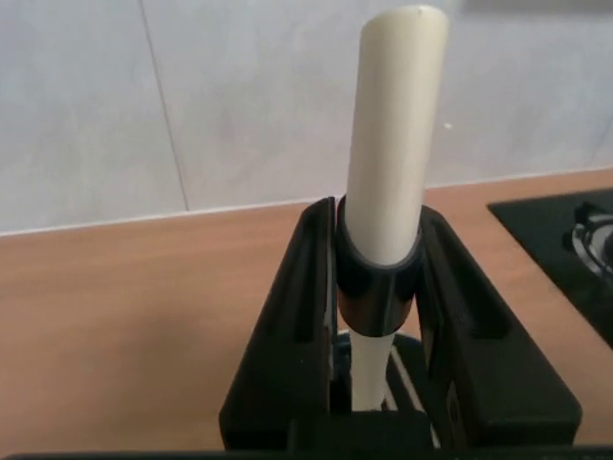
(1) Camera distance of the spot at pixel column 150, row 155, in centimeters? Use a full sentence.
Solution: The estimated depth of the spot at pixel column 150, row 155 from the camera is 60.6 cm.
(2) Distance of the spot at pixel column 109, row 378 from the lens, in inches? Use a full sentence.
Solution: Measured from the camera, the spot at pixel column 109, row 378 is 16.9 in away.
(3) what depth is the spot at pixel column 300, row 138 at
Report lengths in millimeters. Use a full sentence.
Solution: Relative to the camera, the spot at pixel column 300, row 138 sits at a depth of 636 mm.
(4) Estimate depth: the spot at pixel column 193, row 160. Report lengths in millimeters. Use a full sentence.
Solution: From where the picture was taken, the spot at pixel column 193, row 160 is about 626 mm away.
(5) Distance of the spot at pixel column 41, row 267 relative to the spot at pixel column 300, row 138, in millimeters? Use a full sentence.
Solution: The estimated distance from the spot at pixel column 41, row 267 to the spot at pixel column 300, row 138 is 392 mm.
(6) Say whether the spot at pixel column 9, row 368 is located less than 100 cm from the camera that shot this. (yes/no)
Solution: Yes
